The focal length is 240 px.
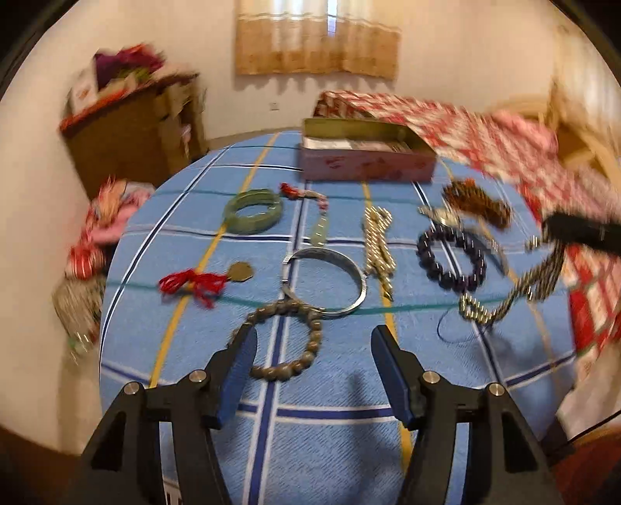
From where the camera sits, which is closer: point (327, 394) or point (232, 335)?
point (327, 394)

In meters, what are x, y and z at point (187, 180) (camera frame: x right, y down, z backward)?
(-0.186, -0.129, -0.301)

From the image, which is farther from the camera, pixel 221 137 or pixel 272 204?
pixel 221 137

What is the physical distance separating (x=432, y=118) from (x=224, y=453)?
1.137m

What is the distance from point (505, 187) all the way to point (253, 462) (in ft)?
1.574

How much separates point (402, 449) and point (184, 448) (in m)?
0.119

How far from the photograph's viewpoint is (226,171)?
12.63 inches

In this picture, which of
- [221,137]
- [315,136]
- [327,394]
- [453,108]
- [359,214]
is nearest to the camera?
[327,394]

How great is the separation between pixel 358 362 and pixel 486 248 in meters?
0.207

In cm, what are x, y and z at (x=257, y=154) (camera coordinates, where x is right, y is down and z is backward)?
(-9.2, -18.9, -36.0)

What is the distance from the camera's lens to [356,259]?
0.703 feet

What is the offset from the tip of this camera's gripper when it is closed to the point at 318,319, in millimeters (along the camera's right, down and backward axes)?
(4, 3, -39)

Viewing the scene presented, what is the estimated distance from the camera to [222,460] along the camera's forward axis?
0.094 m

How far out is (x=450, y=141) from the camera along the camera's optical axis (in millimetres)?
517

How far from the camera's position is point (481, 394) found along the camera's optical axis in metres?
0.062

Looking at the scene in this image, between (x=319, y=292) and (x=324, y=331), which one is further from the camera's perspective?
(x=319, y=292)

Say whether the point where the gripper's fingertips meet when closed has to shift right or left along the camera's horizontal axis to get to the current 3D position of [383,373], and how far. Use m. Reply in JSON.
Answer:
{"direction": "right", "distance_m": 0.031}

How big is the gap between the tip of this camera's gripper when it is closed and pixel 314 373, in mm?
33

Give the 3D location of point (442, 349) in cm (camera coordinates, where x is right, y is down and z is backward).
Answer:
(9.3, 5.9, -14.7)

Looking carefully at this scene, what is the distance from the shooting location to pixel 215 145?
6.308 feet

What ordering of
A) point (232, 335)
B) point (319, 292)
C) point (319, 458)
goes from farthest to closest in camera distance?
point (319, 292) → point (232, 335) → point (319, 458)

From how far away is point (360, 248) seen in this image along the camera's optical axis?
0.224 m

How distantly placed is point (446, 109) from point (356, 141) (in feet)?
4.328

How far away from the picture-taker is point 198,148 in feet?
5.270

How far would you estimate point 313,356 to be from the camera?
147mm

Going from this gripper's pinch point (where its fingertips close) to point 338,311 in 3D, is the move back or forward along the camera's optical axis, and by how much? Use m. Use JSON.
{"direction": "forward", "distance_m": 0.041}

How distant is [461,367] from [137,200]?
1236 mm
